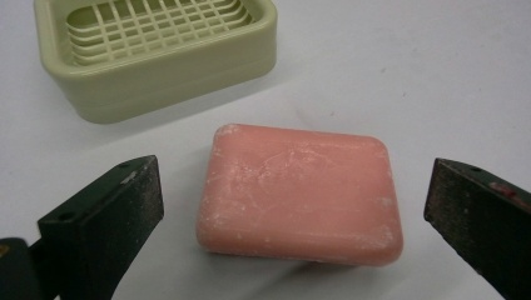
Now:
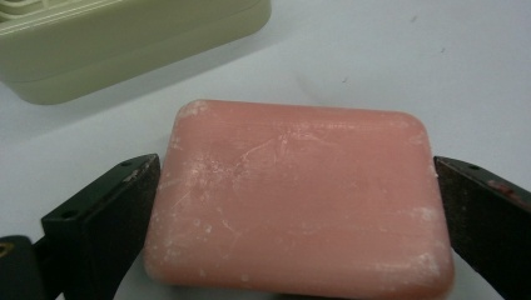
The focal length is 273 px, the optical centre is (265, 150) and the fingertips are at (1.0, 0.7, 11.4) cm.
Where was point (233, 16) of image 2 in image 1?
[249, 64]
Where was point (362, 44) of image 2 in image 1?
[345, 87]
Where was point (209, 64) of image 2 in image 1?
[230, 97]
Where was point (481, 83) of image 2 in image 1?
[431, 119]
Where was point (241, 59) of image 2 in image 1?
[253, 95]
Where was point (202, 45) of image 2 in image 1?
[224, 83]
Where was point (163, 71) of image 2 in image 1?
[193, 102]
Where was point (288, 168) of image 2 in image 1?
[295, 170]
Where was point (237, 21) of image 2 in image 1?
[251, 67]
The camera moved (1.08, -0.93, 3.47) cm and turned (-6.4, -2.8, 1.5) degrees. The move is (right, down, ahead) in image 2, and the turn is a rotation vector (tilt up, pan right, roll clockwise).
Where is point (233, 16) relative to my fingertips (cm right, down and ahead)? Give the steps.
Same point in image 1: (249, 64)
Lens distortion: small
With the camera's turn undone = (249, 64) rotated by (6.4, 2.8, -1.5) degrees = (259, 30)
Shift in x = 259 - 233 = 26 px
Pixels from centre = 259 - 265 = -6 px
Depth = (focal length · move right - pixels from centre · move ahead) / shift = (273 · 1.08 - (-6) · 3.47) / 26 = (294.84 - (-20.82)) / 26 = 315.66 / 26 = 12.1 cm
Right of the camera = (x - centre x) · depth / focal length = (233 - 265) · 12.1 / 273 = -1.4 cm
Down from the camera = (y - centre y) · depth / focal length = (16 - 150) · 12.1 / 273 = -5.9 cm
From the fingertips = (right, down, depth) - fingertips = (-1.4, -5.9, 12.1) - (1.0, 0.7, 11.4) = (-2.4, -6.6, 0.7) cm
Is that point where the fingertips would close? no
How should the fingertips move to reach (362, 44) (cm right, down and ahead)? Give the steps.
Same point in image 1: (345, 87)
Lens distortion: small
With the camera's turn undone = (345, 87) rotated by (6.4, 2.8, -1.5) degrees = (361, 50)
Shift in y = 50 - 44 = 6 px, too small to triangulate
Depth ≈ 12.9 cm
Right of the camera = (x - centre x) · depth / focal length = (362 - 265) · 12.9 / 273 = 4.6 cm
Down from the camera = (y - centre y) · depth / focal length = (44 - 150) · 12.9 / 273 = -5.0 cm
From the fingertips = (right, down, depth) - fingertips = (4.6, -5.0, 12.9) - (1.0, 0.7, 11.4) = (3.6, -5.7, 1.5) cm
Is that point where the fingertips would close? no
